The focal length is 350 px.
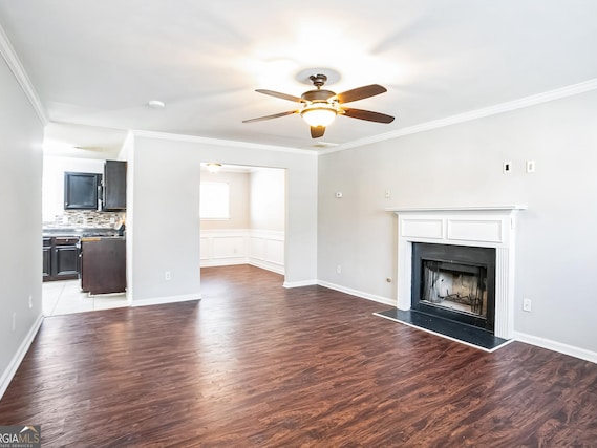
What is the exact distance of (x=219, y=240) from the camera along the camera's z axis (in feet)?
30.4

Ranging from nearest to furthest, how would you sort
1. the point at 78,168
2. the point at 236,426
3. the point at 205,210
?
the point at 236,426, the point at 78,168, the point at 205,210

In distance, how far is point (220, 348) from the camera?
3.44 metres

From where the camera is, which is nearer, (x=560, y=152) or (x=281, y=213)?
(x=560, y=152)

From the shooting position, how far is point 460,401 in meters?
2.41

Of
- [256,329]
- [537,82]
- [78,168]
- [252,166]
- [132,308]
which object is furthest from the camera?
[78,168]

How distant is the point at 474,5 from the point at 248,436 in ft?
9.26

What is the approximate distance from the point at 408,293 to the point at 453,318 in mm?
689

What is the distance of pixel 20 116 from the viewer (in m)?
3.13

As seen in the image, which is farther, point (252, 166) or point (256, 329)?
point (252, 166)

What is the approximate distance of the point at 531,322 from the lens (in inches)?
137

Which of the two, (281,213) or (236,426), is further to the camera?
(281,213)

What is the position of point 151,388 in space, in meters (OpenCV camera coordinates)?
(-1.10, 1.24, 2.65)

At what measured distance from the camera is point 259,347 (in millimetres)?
3460

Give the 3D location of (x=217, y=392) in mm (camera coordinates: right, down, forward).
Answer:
(-590, 1240, 2569)

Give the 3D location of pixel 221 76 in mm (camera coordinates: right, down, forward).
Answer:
(-658, -1278, 3023)

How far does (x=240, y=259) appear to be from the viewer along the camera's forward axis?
9.58 metres

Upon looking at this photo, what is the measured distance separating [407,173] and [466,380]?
287 centimetres

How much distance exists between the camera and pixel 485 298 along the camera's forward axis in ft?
13.1

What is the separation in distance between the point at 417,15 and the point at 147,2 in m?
1.57

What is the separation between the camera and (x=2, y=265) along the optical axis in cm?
264

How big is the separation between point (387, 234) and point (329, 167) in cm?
183

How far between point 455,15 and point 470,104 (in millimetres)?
1858
